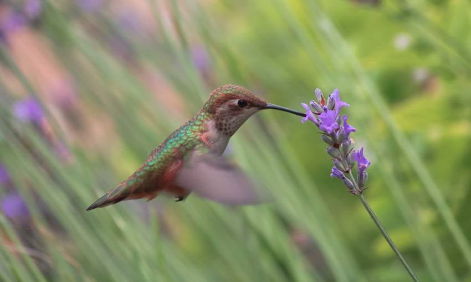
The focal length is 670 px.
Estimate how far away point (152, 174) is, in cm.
24.7
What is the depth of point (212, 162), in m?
0.22
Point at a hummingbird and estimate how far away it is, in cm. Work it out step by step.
Pixel: (198, 155)
Edge pixels: (86, 210), (276, 105)
Size in pixels = √((276 - 86)² + (210 - 105)²) = 217 px
Physical size ≈ 7.5 cm
Distance from the camera = focal length · physical size / size in pixels = 670 · 7.5 / 217 = 23.2 cm
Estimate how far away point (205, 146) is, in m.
0.23
